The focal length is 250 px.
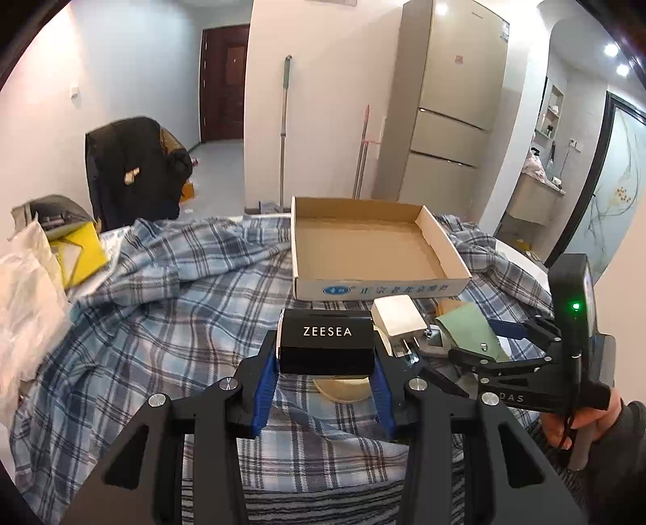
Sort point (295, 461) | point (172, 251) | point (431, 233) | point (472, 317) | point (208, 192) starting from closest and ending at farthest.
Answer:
1. point (295, 461)
2. point (472, 317)
3. point (172, 251)
4. point (431, 233)
5. point (208, 192)

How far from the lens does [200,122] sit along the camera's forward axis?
128.62 inches

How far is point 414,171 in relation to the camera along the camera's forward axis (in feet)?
4.038

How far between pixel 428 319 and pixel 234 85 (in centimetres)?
429.1

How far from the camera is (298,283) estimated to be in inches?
10.61

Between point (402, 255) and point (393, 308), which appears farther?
point (402, 255)

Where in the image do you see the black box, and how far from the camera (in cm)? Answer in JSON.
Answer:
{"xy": [326, 341], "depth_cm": 9.9}

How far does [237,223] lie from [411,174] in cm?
116.6

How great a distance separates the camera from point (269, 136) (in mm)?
1442

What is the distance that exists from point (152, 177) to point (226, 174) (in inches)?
59.50

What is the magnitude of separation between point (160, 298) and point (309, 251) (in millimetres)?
214

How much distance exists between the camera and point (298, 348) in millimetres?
97

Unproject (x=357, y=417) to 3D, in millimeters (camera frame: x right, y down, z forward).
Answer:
(31, 132, 196)

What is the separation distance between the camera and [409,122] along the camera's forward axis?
1.112m

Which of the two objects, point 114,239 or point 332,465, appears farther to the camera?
point 114,239

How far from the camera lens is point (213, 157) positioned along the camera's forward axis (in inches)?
113.91

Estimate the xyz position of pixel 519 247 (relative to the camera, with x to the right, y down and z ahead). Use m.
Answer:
(2.124, -0.272, 2.044)

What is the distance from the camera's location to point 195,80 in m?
2.660
